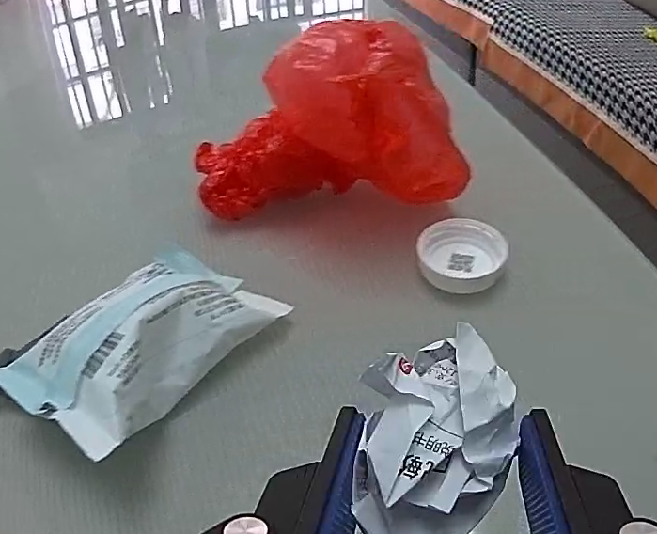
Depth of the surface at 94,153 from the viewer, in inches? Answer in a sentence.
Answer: The depth of the surface at 94,153 is 15.1 in.
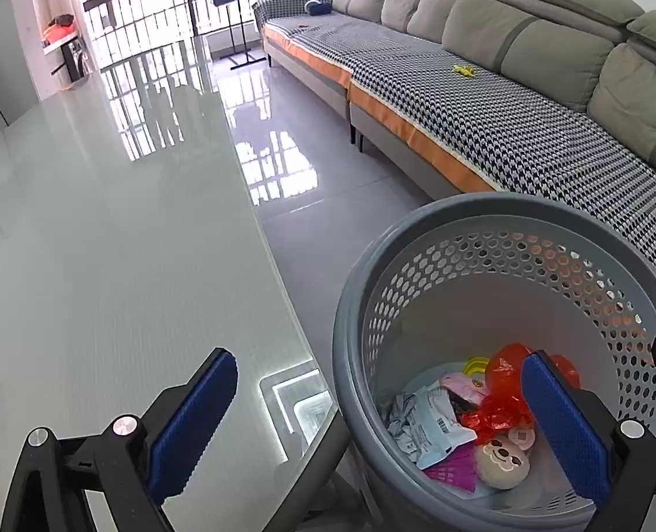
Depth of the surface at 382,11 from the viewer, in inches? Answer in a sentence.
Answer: The depth of the surface at 382,11 is 70.5 in.
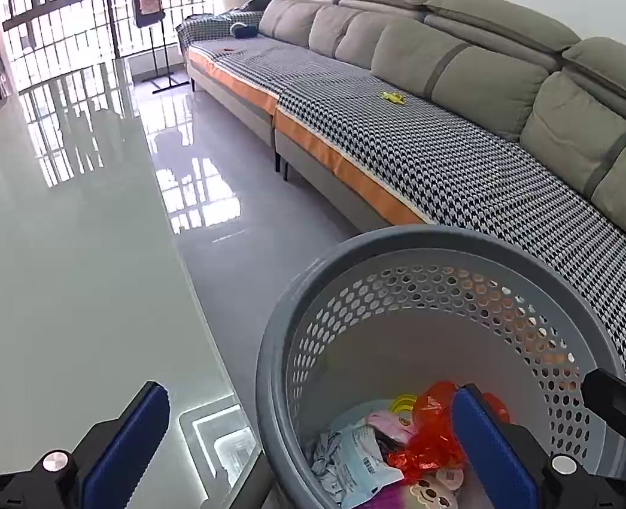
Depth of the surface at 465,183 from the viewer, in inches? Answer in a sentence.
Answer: The depth of the surface at 465,183 is 33.4 in.
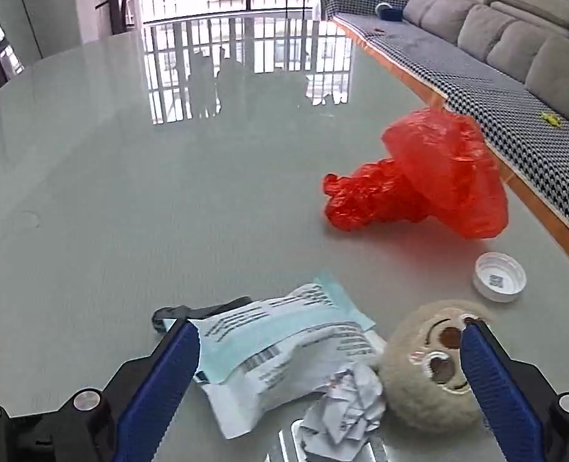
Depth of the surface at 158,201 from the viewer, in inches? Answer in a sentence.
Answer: The depth of the surface at 158,201 is 12.8 in.
